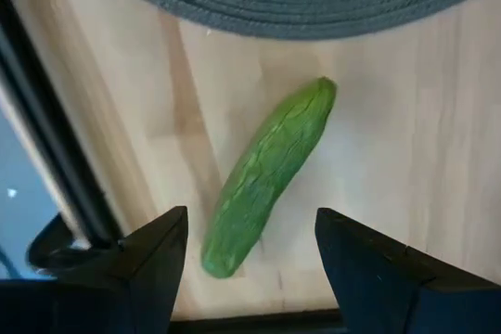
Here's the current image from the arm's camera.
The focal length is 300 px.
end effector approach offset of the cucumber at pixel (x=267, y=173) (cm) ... 6.9
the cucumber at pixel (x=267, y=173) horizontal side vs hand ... right
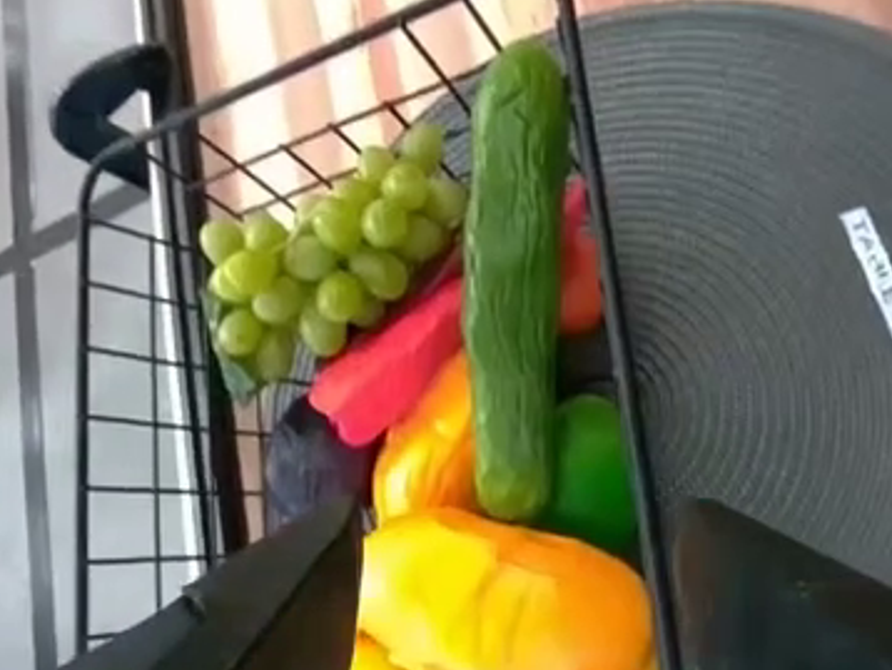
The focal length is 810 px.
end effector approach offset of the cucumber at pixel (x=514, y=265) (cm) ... 17.4
